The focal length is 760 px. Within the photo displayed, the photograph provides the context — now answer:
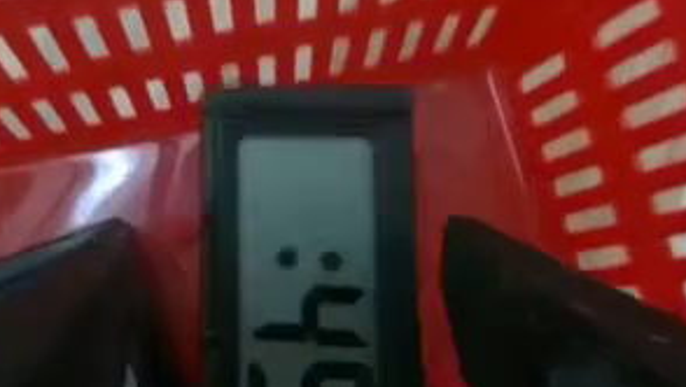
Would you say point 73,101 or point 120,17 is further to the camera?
point 73,101

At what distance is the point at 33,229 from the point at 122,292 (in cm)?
6.6

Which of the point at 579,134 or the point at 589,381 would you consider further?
the point at 579,134

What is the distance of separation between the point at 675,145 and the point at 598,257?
29 millimetres

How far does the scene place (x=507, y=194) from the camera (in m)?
0.160

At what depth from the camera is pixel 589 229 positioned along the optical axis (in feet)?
0.489

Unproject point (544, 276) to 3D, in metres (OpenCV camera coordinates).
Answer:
(0.022, 0.009, 0.091)

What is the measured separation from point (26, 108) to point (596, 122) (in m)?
0.102

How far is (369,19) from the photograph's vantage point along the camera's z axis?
0.132 meters

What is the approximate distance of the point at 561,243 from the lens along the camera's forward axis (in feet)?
0.511

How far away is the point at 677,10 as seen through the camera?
0.384 feet

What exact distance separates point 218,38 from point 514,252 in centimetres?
6.0

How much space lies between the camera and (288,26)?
127 millimetres

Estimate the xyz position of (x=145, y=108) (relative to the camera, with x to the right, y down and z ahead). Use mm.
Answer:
(-39, -17, 143)

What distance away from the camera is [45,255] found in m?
0.137

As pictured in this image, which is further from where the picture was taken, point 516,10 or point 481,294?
point 516,10

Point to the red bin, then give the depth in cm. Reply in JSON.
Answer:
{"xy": [645, 136], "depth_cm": 13.0}

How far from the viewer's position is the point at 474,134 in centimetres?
16.1
